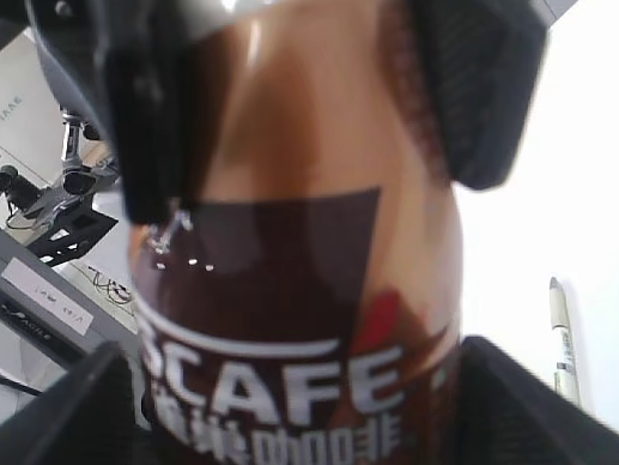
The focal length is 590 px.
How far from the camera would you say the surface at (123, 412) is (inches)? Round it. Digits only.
4

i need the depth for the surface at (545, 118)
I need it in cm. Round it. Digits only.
67

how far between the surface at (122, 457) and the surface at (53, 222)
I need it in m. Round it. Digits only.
2.30

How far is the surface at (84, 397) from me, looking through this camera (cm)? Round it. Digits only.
9

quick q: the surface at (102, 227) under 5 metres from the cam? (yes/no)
Yes.

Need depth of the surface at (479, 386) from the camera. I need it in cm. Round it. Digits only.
10

